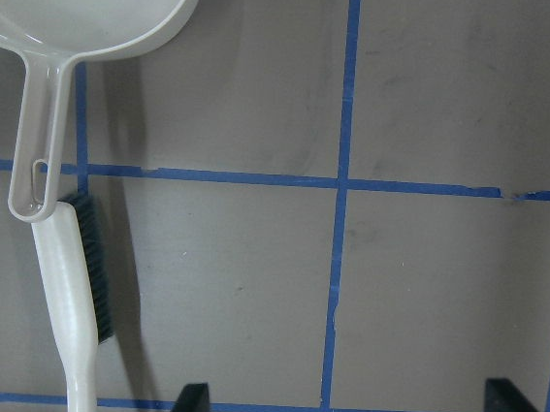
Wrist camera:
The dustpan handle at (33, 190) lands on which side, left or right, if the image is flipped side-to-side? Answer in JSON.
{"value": "right"}

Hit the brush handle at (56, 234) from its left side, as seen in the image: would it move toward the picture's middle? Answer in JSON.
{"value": "yes"}

